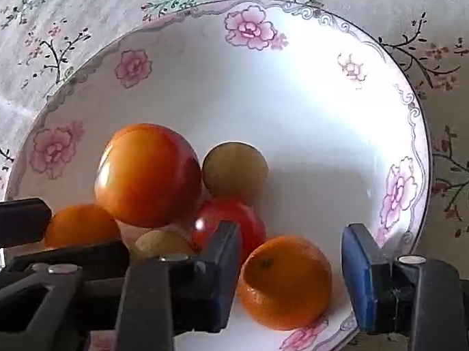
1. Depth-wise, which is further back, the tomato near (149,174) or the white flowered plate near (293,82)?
white flowered plate
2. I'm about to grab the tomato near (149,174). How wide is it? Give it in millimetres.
41
